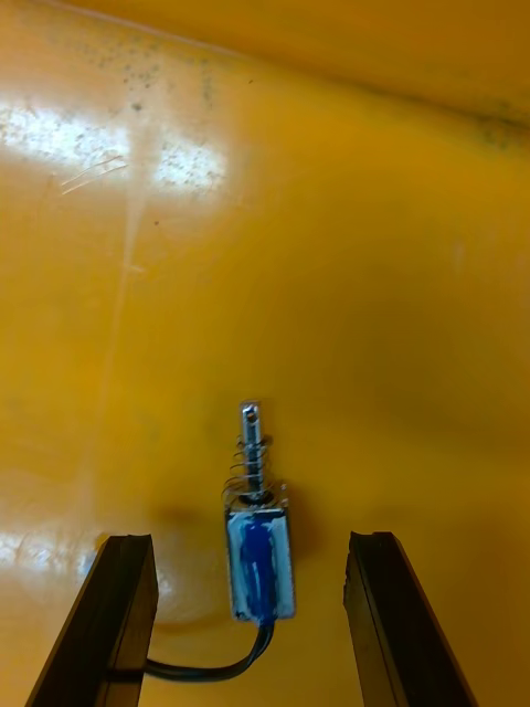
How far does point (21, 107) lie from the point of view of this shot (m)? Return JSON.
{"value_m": 0.094}
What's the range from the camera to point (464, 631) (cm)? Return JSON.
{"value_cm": 12.4}
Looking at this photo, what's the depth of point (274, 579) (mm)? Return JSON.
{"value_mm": 103}
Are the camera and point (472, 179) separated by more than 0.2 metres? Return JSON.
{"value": false}
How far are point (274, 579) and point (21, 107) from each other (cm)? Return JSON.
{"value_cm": 12.2}
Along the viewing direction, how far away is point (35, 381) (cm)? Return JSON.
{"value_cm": 10.8}
